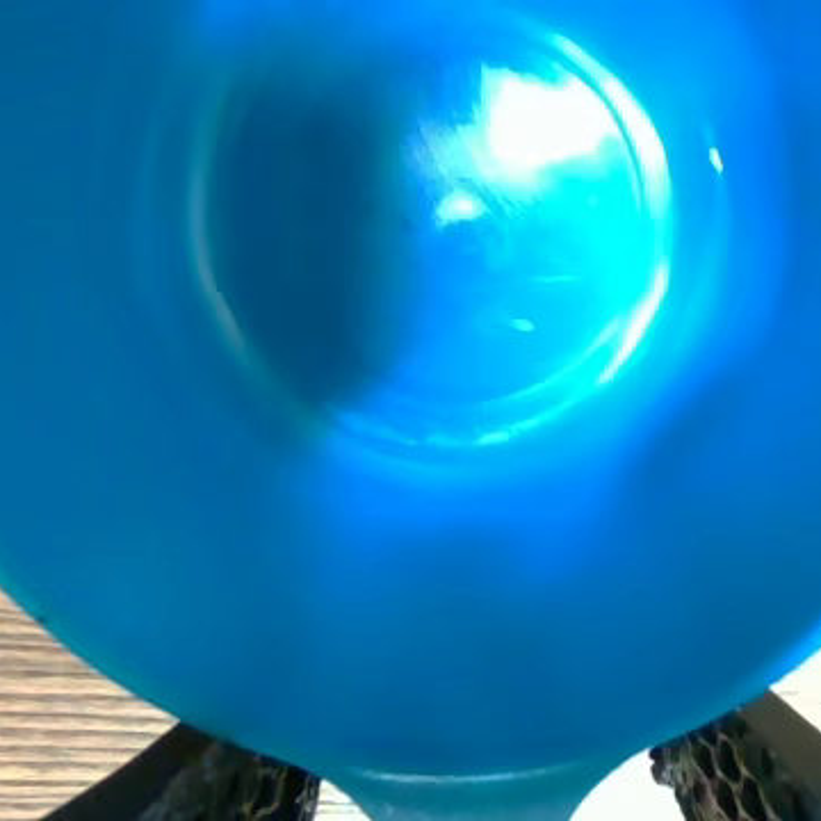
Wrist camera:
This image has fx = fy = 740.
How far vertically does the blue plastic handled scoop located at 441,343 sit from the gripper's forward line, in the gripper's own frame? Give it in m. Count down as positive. -0.036
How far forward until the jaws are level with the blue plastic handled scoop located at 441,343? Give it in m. 0.024
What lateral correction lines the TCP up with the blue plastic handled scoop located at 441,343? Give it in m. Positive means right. -0.009
